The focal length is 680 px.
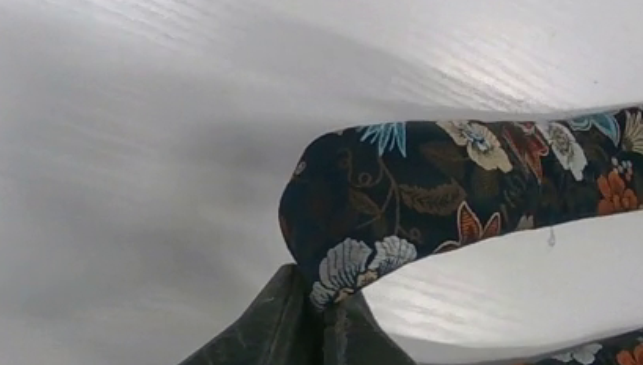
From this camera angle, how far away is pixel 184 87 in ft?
0.621

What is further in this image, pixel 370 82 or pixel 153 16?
pixel 370 82

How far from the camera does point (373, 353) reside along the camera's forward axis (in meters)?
0.094

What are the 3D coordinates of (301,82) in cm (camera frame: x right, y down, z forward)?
(-0.6, -2.9, 20.2)

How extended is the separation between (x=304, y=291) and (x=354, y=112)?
9.5cm

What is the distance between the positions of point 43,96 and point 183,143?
0.038 m

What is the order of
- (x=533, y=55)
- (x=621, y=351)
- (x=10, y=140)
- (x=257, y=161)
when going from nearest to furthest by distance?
(x=10, y=140)
(x=257, y=161)
(x=533, y=55)
(x=621, y=351)

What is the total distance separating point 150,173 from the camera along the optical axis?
0.191 meters

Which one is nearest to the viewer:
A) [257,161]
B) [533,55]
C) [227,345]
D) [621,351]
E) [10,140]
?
[227,345]

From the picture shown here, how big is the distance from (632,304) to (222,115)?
190 millimetres

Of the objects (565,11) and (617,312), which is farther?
(617,312)

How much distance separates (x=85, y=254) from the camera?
0.189m

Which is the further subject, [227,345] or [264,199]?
[264,199]

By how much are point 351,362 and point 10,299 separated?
128 millimetres

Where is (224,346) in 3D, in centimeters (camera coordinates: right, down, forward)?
(-1.4, 2.3, 9.7)

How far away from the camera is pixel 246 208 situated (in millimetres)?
204

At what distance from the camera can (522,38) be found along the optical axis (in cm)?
22.8

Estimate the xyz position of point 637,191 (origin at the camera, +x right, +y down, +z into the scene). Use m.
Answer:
(0.117, 0.003, 0.247)

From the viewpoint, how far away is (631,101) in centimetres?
25.3

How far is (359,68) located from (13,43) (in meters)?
0.095

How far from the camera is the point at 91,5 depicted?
0.578 ft

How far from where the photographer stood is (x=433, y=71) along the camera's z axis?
0.218 metres

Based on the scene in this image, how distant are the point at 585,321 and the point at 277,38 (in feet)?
0.554
